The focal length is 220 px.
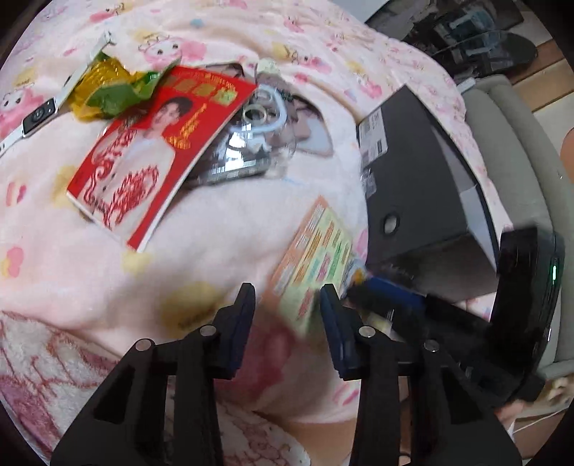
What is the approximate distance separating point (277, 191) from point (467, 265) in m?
0.197

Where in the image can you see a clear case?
(251, 143)

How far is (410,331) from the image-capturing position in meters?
0.100

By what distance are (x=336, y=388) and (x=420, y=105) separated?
11.62 inches

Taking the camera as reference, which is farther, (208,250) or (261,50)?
(261,50)

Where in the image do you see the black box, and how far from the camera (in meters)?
(423, 172), 0.167 meters

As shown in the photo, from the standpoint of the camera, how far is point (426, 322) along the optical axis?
0.311 feet

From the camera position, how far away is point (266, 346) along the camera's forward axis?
122 mm

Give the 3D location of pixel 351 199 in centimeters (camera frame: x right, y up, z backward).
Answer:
(6.4, 3.4, -20.5)

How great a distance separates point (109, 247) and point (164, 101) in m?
0.105

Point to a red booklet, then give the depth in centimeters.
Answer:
(136, 158), 10.7 centimeters

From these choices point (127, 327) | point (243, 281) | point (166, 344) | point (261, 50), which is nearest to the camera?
point (166, 344)

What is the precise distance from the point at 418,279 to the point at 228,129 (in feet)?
0.773

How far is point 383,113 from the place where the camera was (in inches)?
9.67

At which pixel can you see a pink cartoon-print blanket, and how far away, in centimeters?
[215, 233], 13.0 centimeters

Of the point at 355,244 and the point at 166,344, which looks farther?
the point at 355,244

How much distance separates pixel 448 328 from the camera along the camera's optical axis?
0.086m

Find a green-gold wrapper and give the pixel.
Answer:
(108,90)

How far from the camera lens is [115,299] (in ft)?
0.292

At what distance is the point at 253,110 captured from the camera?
0.140 meters

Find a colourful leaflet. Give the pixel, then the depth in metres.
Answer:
(316, 258), 0.154 metres

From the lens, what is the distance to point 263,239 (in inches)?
5.73

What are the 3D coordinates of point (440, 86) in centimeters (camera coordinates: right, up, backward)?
(69.0, 66.2, -62.6)
